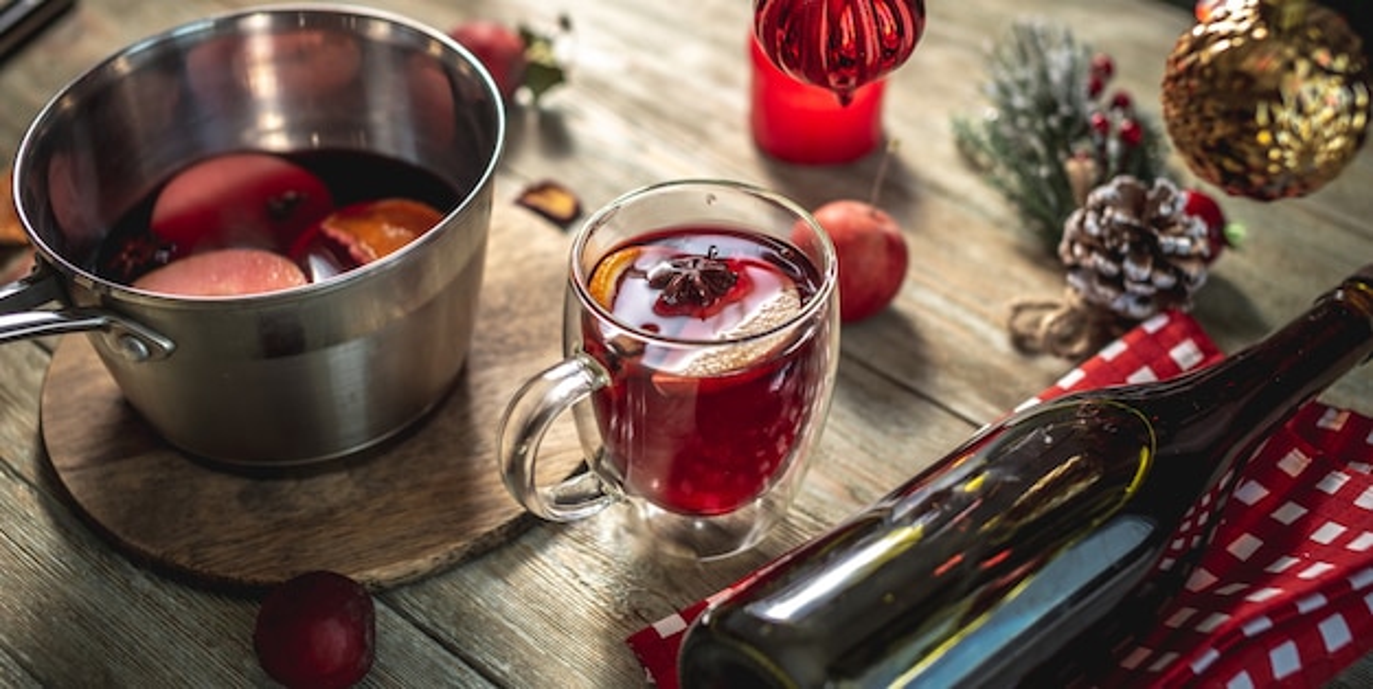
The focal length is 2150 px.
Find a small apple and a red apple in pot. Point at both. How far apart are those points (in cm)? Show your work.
Small apple: at (865, 255), depth ≈ 75.6 cm
Red apple in pot: at (240, 202), depth ≈ 73.4 cm
Difference in the image plane ≈ 21.6 cm
Depth difference = 75.6 - 73.4 = 2.2 cm
Distance = √(difference in the image plane² + depth difference²) = √(21.6² + 2.2²) = 21.7 cm
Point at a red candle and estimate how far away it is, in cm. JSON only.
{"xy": [810, 117], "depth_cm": 83.0}
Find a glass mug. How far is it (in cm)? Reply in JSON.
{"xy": [687, 365], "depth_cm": 62.5}
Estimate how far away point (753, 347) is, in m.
0.63
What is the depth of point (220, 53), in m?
0.75
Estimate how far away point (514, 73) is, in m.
0.86
